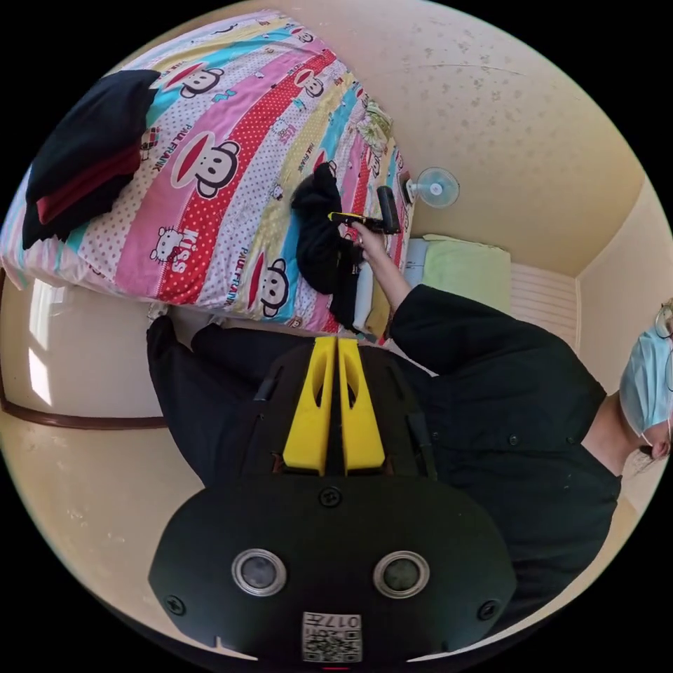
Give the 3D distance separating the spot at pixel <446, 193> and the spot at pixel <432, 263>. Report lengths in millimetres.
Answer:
908 millimetres.
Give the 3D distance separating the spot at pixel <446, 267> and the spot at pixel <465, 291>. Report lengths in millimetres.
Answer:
317 millimetres.
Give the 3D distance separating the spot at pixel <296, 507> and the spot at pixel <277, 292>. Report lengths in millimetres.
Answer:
518 millimetres.
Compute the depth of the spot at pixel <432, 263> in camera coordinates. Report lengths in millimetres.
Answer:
1821 millimetres.
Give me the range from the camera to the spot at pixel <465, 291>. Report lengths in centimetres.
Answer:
172.1 centimetres.
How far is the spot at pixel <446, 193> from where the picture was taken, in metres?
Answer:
0.966 metres.
